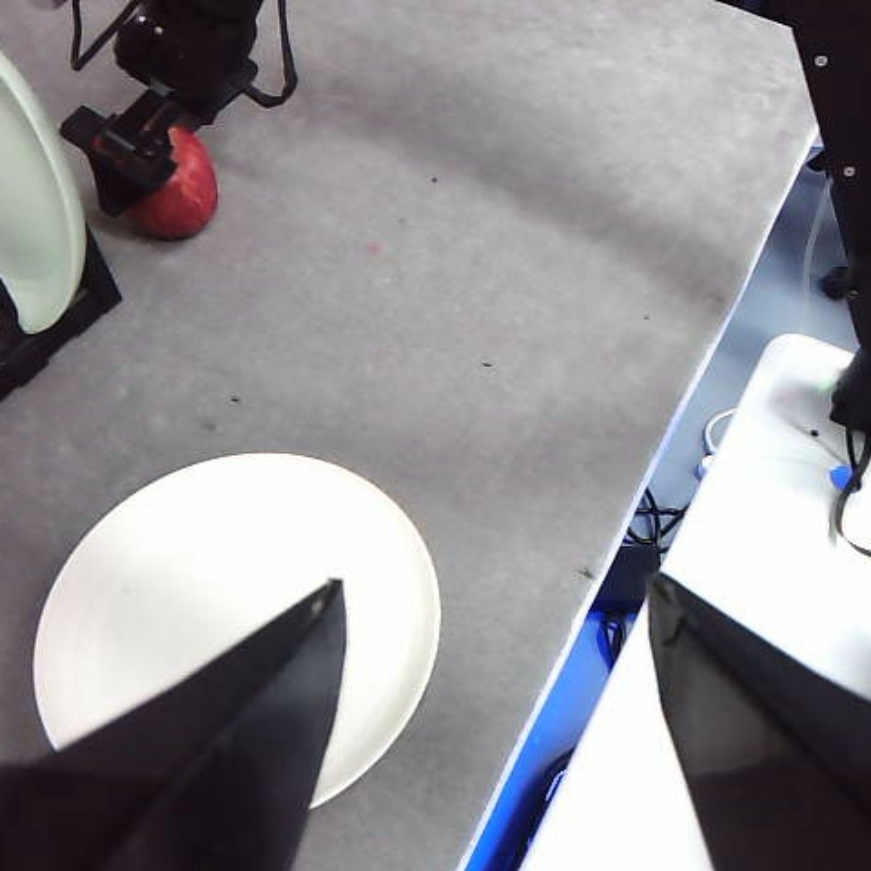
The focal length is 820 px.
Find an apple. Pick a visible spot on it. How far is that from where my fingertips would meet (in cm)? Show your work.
Where the fingertips would meet: at (497, 603), depth: about 13.3 cm
Apple: at (176, 209), depth: about 56.5 cm
Ahead = object depth - fingertip depth = 56.5 - 13.3 = 43.2 cm
Right of the fingertips: about -21.9 cm
Down from the fingertips: about -18.2 cm
Straight-line distance = sqrt(ahead^2 + right^2 + down^2) = sqrt(43.2^2 + (-21.9)^2 + (-18.2)^2) = 51.7 cm
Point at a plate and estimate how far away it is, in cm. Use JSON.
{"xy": [227, 539], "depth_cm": 47.0}
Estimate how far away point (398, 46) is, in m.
0.746
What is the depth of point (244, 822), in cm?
9.1
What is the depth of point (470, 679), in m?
0.446
